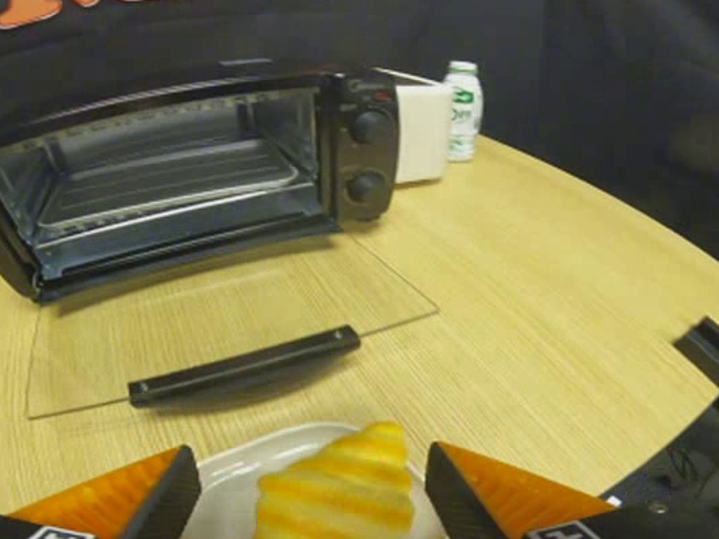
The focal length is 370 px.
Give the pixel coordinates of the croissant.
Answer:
[332, 528]

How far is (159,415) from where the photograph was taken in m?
0.230

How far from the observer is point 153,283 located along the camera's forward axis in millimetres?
334

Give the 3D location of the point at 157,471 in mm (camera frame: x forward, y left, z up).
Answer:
(101, 71, -76)

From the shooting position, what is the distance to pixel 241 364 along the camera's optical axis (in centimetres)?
24.0

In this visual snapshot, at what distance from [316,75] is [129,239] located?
26.9cm

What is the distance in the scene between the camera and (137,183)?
1.209ft

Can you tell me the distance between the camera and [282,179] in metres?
0.405

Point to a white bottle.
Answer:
(465, 109)

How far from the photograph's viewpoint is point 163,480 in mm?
95

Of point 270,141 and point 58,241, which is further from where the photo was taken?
point 270,141

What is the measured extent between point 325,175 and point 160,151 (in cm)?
27.0

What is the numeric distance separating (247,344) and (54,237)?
0.253 meters

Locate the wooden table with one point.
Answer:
(557, 327)

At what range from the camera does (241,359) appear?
0.799ft

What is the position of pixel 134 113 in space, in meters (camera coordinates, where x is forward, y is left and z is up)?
(0.245, 0.184, 0.151)

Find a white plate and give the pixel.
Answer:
(234, 474)

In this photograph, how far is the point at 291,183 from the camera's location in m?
0.406

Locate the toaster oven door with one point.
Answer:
(226, 321)

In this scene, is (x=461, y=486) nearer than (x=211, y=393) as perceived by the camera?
Yes

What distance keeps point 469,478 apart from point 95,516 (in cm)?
12.9
